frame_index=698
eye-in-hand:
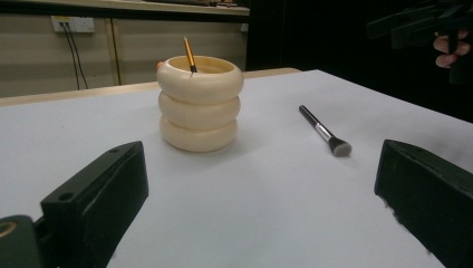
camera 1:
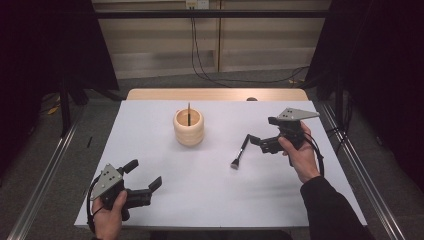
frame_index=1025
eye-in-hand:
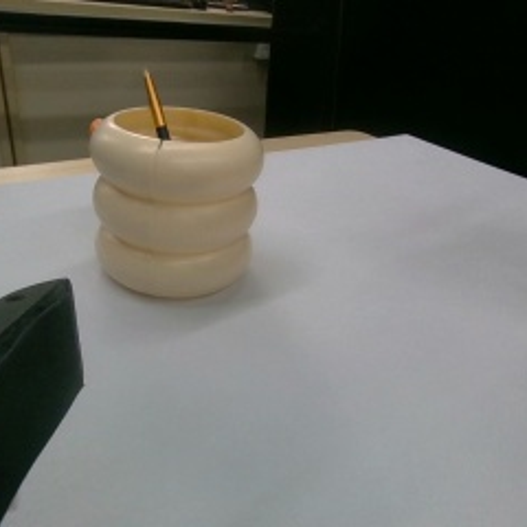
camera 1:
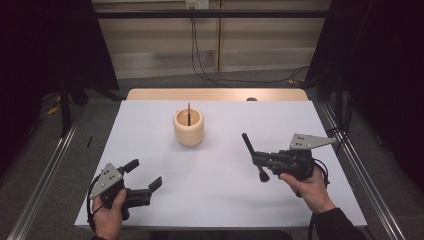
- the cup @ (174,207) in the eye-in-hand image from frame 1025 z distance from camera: 26cm.
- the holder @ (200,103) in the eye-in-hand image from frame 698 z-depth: 26cm.
